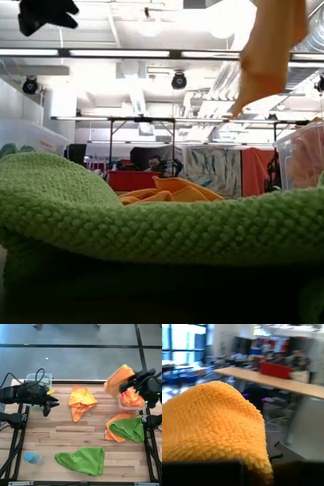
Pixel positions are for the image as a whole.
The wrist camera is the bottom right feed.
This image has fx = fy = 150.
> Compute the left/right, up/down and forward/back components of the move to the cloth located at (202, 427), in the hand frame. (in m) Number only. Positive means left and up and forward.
0.028, 0.019, -0.031
